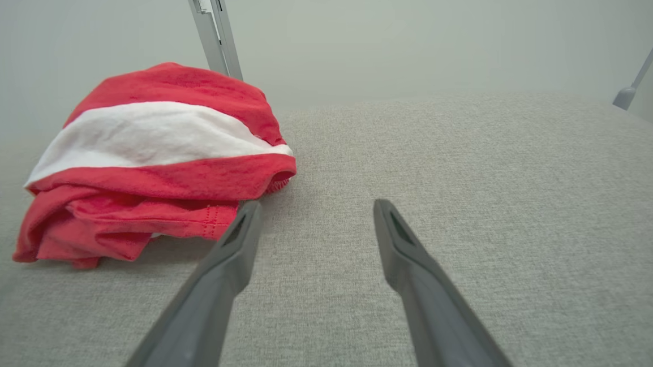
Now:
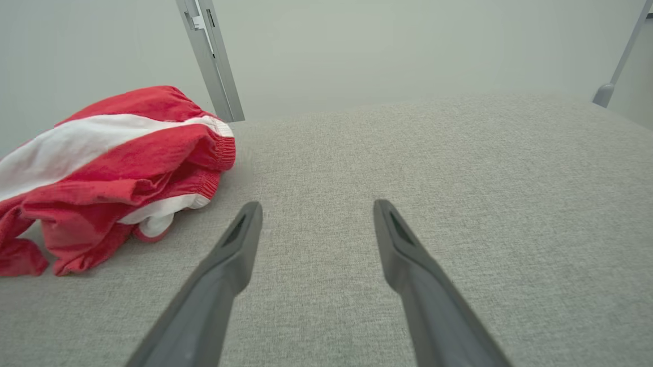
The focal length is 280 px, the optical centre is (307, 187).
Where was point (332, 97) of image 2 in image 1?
[341, 90]
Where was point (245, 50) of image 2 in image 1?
[253, 37]
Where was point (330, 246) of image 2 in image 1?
[340, 257]
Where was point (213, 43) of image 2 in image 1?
[220, 29]
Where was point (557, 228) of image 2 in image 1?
[590, 247]
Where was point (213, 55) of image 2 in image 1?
[220, 41]
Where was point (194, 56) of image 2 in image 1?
[199, 42]
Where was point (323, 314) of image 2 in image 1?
[331, 335]
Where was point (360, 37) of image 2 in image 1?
[373, 27]
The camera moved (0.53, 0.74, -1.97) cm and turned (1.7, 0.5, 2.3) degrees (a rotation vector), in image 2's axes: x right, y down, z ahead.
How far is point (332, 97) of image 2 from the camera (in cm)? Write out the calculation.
Same point in image 1: (341, 90)
Lens distortion: small
Corrected for the turn = (341, 90) rotated by (-1.7, -0.5, -2.3) degrees = (334, 98)
Parallax in x = 334 - 332 = 2 px, too small to triangulate
Estimated depth ≈ 70.3 cm
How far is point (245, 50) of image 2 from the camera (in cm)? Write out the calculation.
Same point in image 1: (253, 37)
Lens distortion: small
Corrected for the turn = (253, 37) rotated by (-1.7, -0.5, -2.3) degrees = (246, 50)
Parallax in x = 246 - 245 = 1 px, too small to triangulate
Estimated depth ≈ 64.1 cm
